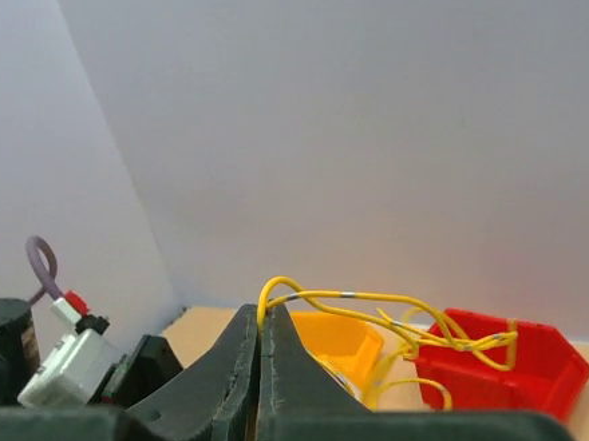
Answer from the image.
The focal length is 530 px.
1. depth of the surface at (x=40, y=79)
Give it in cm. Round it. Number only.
89
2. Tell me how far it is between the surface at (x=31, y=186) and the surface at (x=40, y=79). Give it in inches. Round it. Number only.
7
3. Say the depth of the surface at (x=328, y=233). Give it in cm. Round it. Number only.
87
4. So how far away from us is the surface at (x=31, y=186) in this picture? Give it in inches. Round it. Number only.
34
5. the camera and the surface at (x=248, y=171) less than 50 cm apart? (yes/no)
no
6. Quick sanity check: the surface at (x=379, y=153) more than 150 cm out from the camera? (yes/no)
no
